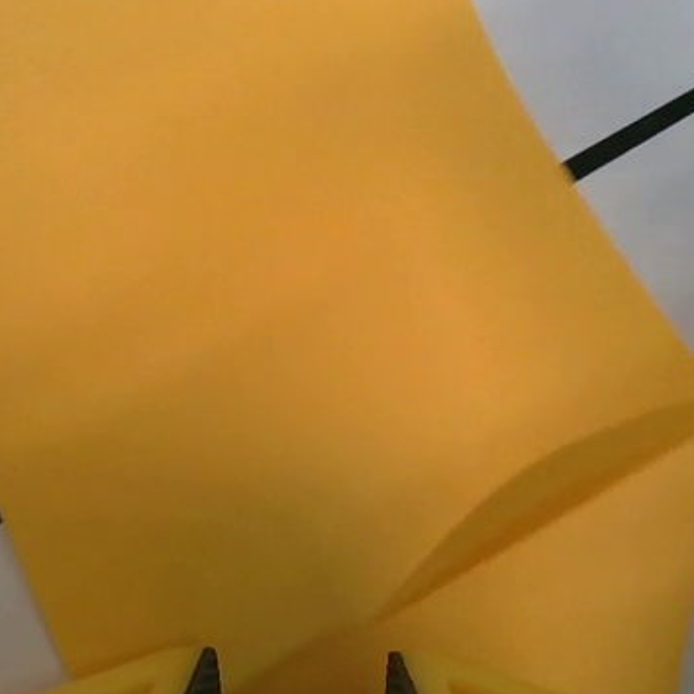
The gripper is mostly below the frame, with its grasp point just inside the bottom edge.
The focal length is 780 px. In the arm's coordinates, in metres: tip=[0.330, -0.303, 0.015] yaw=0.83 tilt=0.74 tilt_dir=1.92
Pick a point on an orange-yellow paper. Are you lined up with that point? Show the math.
Orange-yellow paper: at (316, 387)
Going straight down, the gripper lands at: (284, 676)
Offset right in the picture ≈ 0.005 m
Offset up in the picture ≈ 0.038 m
Picture right, in the arm's axes = (cos(yaw), sin(yaw)) = (cos(0.83), sin(0.83)) = (0.675, 0.738)
Picture up, in the arm's axes = (-sin(yaw), cos(yaw)) = (-0.738, 0.675)
Move = offset right · picture right + offset up · picture up = 0.005 · (0.675, 0.738) + 0.038 · (-0.738, 0.675) = (-0.025, 0.029) m
New position = tip + move = (0.330, -0.303) + (-0.025, 0.029) = (0.305, -0.274) m
Distance to move = √((-0.025)² + 0.029²) = 0.038 m
Lined up (within 0.02 m)? 0.038 ≥ 0.02, so no
